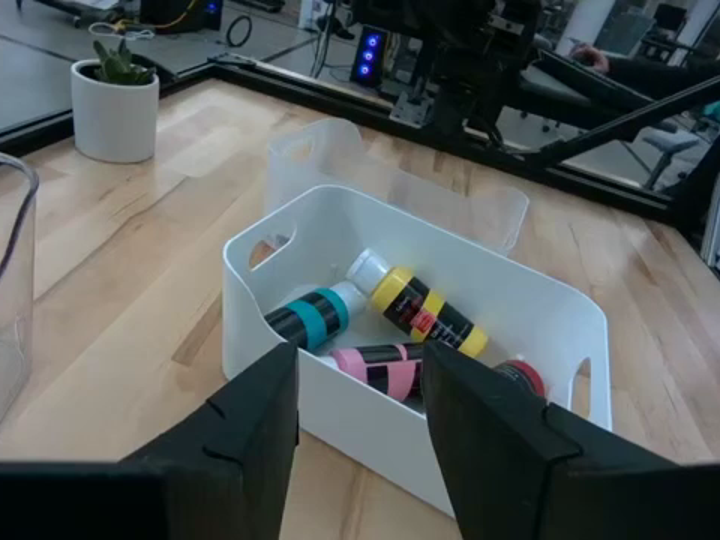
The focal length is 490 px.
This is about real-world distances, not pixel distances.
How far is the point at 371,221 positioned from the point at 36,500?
0.305 meters

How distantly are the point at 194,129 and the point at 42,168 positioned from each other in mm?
191

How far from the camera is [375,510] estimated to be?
0.235 metres

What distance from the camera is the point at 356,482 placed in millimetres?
244

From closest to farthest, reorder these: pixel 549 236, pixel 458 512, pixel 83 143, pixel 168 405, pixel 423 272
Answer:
pixel 458 512 → pixel 168 405 → pixel 423 272 → pixel 83 143 → pixel 549 236

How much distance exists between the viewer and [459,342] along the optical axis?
12.18 inches

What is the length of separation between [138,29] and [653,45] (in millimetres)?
4052

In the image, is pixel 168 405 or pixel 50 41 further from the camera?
pixel 50 41

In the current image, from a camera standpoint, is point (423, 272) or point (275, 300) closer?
point (275, 300)

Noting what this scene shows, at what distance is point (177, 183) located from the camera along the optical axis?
0.441 metres

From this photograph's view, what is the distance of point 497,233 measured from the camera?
20.89 inches

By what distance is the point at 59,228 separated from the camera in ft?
1.114

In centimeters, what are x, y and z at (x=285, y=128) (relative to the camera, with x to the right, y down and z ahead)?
(-9.8, -18.5, 63.1)

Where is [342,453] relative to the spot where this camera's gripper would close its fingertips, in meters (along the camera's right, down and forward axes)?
(-0.010, 0.077, 0.145)

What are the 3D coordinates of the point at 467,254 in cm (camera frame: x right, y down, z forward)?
(6.8, -1.0, 31.9)

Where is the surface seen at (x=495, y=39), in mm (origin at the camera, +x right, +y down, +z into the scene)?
(167, -287, 620)

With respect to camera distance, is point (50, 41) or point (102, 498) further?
point (50, 41)

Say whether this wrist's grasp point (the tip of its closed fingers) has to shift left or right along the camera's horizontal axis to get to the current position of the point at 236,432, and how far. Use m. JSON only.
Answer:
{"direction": "left", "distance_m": 0.017}

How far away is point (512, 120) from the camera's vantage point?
3.561ft

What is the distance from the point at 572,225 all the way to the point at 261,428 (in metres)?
0.624

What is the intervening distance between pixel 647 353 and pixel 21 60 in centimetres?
357.7

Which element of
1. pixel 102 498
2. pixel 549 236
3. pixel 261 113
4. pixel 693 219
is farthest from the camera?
pixel 693 219

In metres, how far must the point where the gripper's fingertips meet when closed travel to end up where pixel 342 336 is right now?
0.209

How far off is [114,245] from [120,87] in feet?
0.504

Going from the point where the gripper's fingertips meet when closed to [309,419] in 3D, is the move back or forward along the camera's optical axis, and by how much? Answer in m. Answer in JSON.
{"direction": "forward", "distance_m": 0.140}

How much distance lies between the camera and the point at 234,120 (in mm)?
609

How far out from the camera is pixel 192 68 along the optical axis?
688mm
